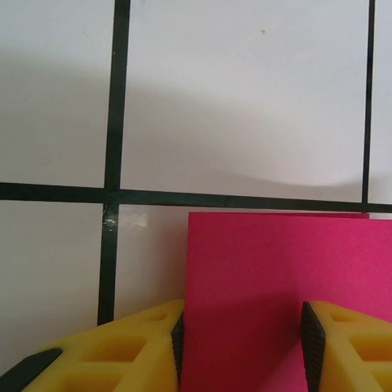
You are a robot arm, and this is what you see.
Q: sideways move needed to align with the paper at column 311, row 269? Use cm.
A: Right: 1.8 cm
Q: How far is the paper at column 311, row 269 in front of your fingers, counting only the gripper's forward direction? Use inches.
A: 0.3 in
